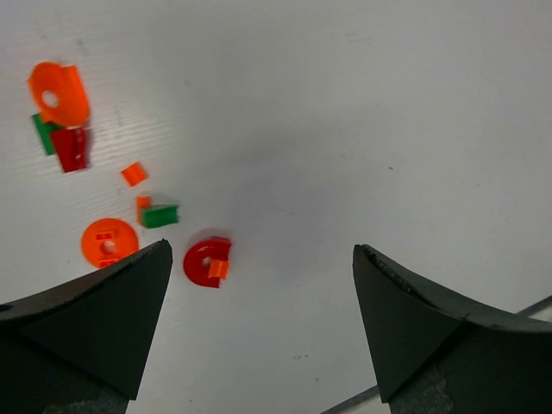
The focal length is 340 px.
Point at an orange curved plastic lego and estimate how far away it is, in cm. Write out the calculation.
Location: (50, 78)
Edges: (36, 103), (82, 86)
Size in the image = sqrt((82 - 36)^2 + (103 - 86)^2) = 49 px
Physical size ≈ 3.7 cm
Distance from the camera = focal length * physical size / size in the image = 340 * 3.7 / 49 = 25.7 cm
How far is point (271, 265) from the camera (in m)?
0.343
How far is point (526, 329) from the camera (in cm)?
6.1
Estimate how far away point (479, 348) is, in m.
0.061
